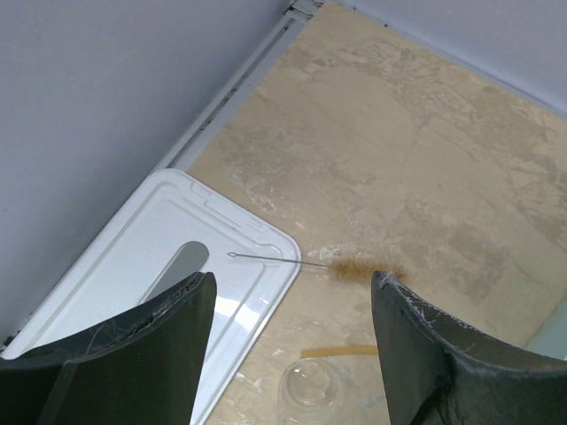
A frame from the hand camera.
Please report the distance between the lens and the point at [14, 173]. [centimeters] A rough figure will do.
about 36 cm
Could you estimate how far the point at [183, 351] is from the camera, in centimeters? A rough figure will do.
about 11 cm
What's the 3D distance the point at [435, 339] to the point at [14, 173], in centimeters? A rough figure will do.
about 40 cm
Nearer to camera: the point at [531, 88], or the point at [30, 229]?
the point at [30, 229]
Which is at a greater distance from the camera, the point at [435, 339] or the point at [493, 104]?
the point at [493, 104]
What's the camera depth reading for the point at [258, 254], in centimeters? A rough figure will do.
about 44 cm
Report the point-to-point distance between the point at [493, 104] and the point at [183, 351]. [centimeters] A rough figure will do.
about 55 cm
Can you estimate how far the point at [30, 229] is from the point at [531, 88], in centimeters? A rough figure will do.
about 65 cm
